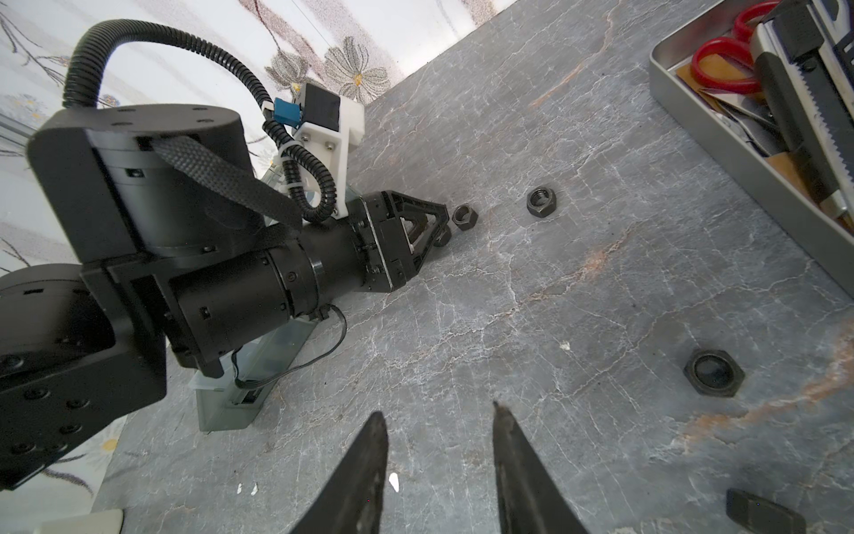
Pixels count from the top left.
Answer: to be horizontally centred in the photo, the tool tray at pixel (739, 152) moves left.
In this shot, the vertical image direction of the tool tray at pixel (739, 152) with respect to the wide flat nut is up.
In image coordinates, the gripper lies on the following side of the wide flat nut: left.
